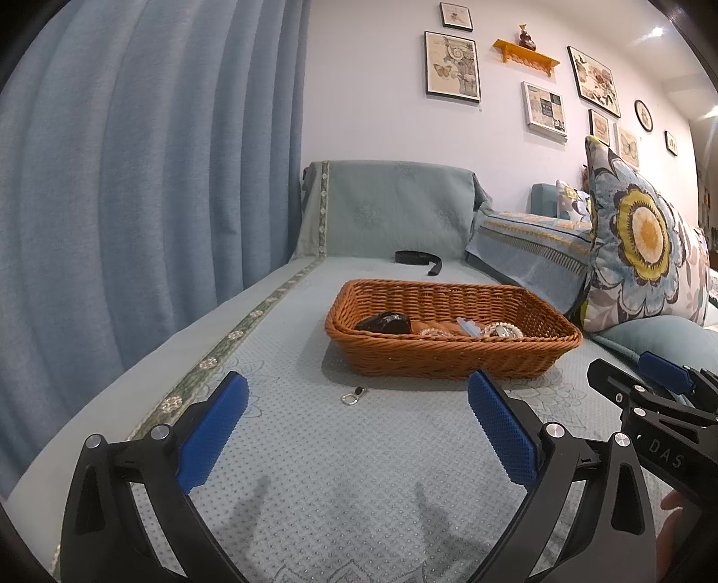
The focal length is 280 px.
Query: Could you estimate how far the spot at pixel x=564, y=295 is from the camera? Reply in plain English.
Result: It's 48.5 centimetres away.
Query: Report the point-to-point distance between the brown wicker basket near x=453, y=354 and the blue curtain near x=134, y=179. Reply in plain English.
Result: Somewhere around 55.8 centimetres.
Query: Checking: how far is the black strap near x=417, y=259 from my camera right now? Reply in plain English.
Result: 104.3 centimetres, roughly.
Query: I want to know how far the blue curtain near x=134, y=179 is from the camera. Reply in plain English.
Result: Roughly 33.3 centimetres.
